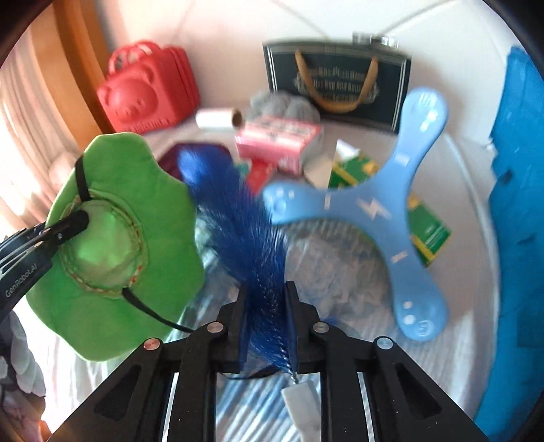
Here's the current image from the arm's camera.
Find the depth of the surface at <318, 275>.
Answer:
0.210 m.
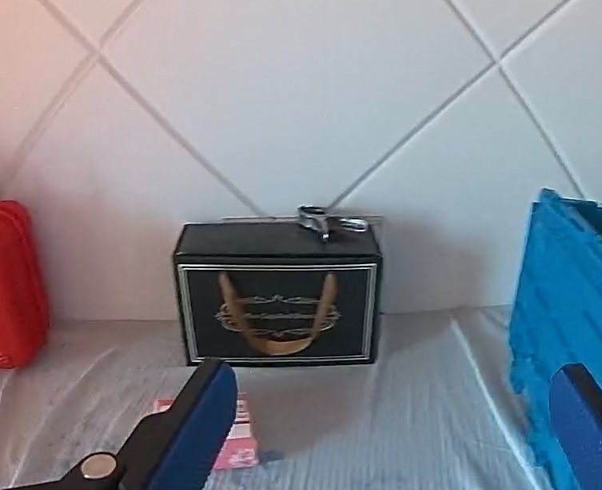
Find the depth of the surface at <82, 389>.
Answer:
0.657 m.
